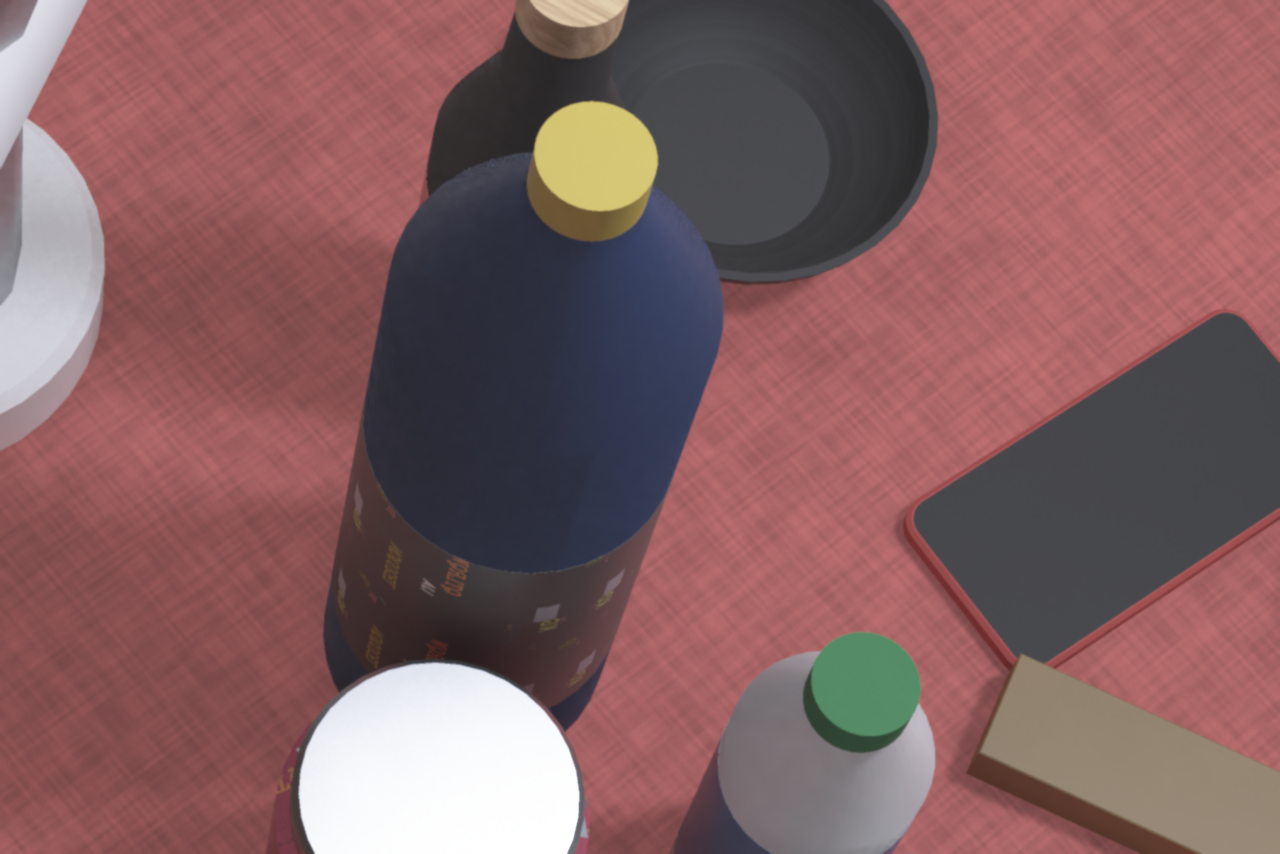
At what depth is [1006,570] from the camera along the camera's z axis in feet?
4.22

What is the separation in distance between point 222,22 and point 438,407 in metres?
0.34

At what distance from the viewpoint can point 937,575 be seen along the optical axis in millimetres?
1286

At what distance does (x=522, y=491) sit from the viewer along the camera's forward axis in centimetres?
105.3

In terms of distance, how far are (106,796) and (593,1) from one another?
11.78 inches

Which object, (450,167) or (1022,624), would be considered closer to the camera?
(450,167)

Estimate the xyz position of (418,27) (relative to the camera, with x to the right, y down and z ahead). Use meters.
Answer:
(-0.074, -0.133, 1.348)

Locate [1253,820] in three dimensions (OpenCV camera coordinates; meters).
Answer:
(0.189, 0.121, 1.249)

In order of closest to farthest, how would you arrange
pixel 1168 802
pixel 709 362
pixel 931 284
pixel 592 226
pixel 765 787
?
1. pixel 592 226
2. pixel 709 362
3. pixel 765 787
4. pixel 1168 802
5. pixel 931 284

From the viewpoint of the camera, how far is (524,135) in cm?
113.9

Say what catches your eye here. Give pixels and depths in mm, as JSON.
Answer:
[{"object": "bottle", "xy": [818, 757], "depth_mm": 1104}, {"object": "phone", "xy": [1111, 495], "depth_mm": 1302}]

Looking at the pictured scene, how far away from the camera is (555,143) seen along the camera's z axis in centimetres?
98.0

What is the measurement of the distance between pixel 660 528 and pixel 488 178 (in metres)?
0.28

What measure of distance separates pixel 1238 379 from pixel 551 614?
301 mm

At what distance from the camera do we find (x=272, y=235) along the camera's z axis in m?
1.31

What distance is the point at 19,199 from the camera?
1.22 meters

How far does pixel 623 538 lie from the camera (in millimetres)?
1105

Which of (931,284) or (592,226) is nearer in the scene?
(592,226)
